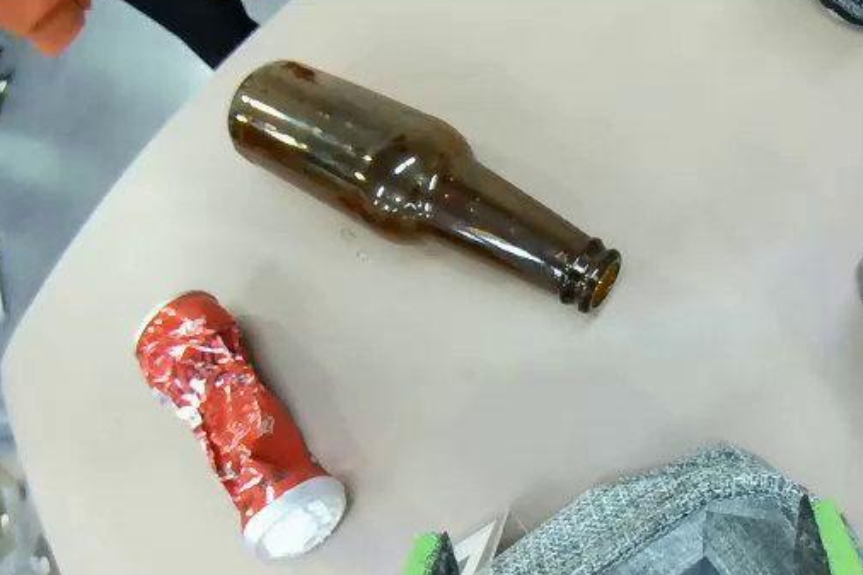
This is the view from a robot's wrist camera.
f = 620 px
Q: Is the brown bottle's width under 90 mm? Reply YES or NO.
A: YES
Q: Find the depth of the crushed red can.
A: approximately 245 mm
